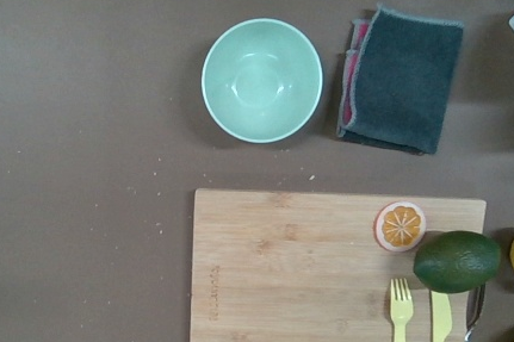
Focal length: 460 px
<question>Give me the width of the orange slice, please. Use centimetres.</question>
<answer>5.6 centimetres</answer>
<question>Camera-to-avocado range? Use centimetres.</question>
<answer>46.8 centimetres</answer>
<question>Depth reading at the cutting board? Use centimetres.</question>
<answer>53.4 centimetres</answer>
